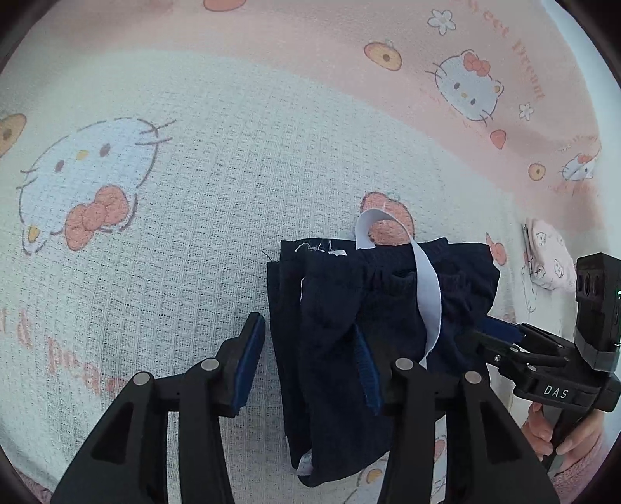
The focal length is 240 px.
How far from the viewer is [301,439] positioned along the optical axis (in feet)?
0.372

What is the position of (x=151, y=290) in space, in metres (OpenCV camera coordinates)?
(-0.099, 0.020, 0.126)

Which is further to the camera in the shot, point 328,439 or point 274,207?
point 274,207

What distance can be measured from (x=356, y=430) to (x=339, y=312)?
0.247ft

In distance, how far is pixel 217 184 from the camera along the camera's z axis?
0.160 metres

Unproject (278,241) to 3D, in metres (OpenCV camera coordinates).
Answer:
(-0.021, -0.012, 0.163)

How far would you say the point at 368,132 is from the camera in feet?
0.776

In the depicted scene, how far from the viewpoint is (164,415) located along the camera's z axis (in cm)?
6.0

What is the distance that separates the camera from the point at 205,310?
13.5 centimetres

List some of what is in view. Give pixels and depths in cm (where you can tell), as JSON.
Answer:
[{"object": "white strip", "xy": [425, 295], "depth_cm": 13.9}, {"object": "dark navy garment", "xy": [342, 330], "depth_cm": 11.9}, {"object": "small folded pale cloth", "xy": [551, 260]}, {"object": "handles", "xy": [568, 421]}]

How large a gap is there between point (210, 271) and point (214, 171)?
0.250 feet

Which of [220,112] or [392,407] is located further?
[220,112]

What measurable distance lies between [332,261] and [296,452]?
0.400ft

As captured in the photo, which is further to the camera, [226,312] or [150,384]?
[226,312]

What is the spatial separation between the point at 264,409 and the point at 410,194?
236 millimetres

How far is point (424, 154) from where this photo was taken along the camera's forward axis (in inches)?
10.49

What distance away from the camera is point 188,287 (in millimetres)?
135

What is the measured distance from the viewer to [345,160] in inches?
8.31
